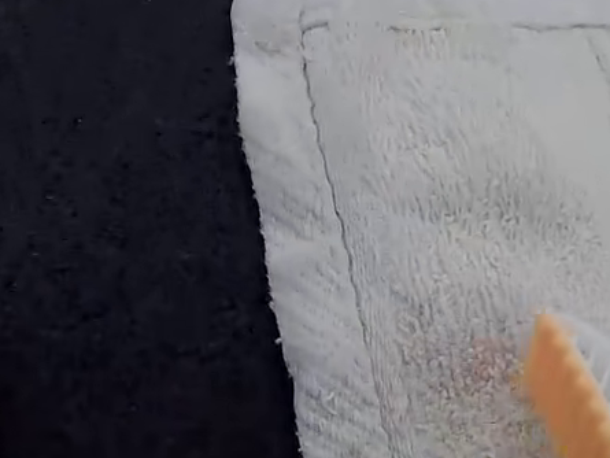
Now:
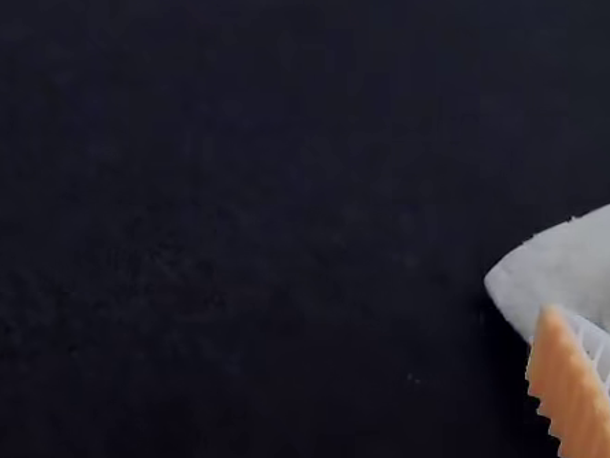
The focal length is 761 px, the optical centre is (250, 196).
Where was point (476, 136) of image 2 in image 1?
out of view
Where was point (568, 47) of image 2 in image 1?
out of view
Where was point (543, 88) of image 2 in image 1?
out of view
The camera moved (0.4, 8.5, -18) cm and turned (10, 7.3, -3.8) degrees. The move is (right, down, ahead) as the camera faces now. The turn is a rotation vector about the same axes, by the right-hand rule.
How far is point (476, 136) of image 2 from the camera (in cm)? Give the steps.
Match in image 1: out of view, so can't triangulate
Estimated depth ≈ 30.6 cm
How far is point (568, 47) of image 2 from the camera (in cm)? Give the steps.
Match in image 1: out of view, so can't triangulate
Estimated depth ≈ 37.1 cm
